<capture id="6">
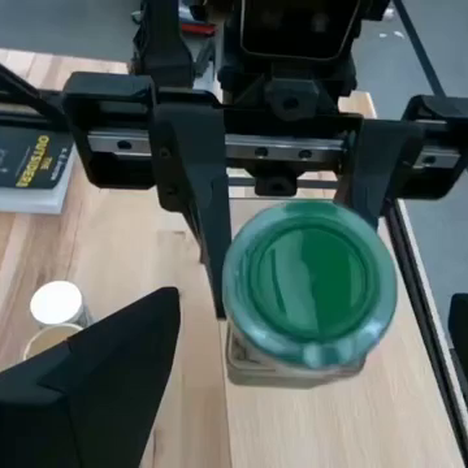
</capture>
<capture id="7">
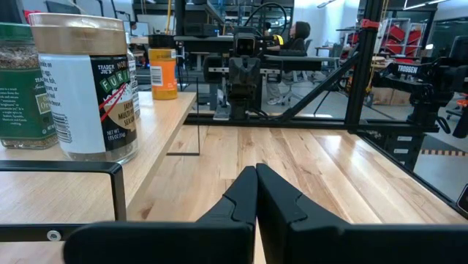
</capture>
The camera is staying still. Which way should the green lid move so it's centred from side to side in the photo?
right
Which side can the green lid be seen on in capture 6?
right
